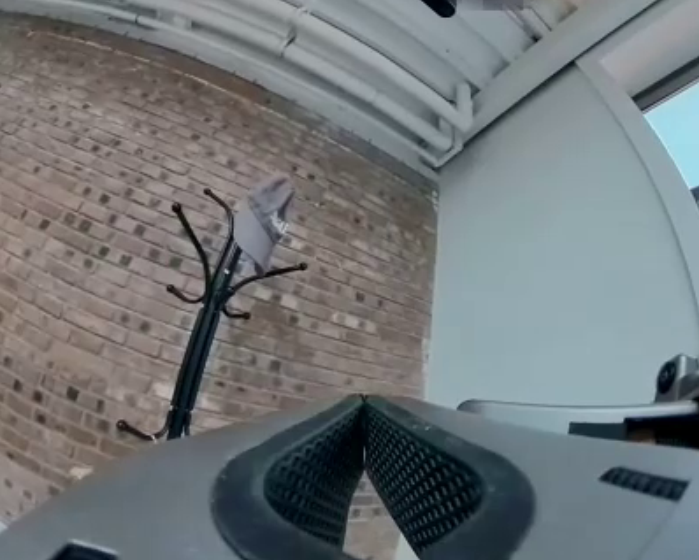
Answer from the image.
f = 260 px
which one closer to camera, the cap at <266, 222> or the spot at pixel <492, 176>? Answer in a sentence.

Between the cap at <266, 222> and the spot at pixel <492, 176>, the one closer to the camera is the cap at <266, 222>.

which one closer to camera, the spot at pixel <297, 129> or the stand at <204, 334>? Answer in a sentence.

Between the spot at pixel <297, 129> and the stand at <204, 334>, the one closer to the camera is the stand at <204, 334>.

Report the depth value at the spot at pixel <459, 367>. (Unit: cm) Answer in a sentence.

From where the picture was taken, the spot at pixel <459, 367> is about 109.7 cm away.

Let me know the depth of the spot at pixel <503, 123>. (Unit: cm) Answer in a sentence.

The distance from the camera to the spot at pixel <503, 123> is 132.2 cm.

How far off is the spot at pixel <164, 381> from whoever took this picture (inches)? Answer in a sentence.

Looking through the camera, the spot at pixel <164, 381> is about 28.6 in away.

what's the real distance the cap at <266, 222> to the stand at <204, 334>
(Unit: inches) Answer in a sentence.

The segment joining the cap at <266, 222> and the stand at <204, 334> has a length of 11.9 in.

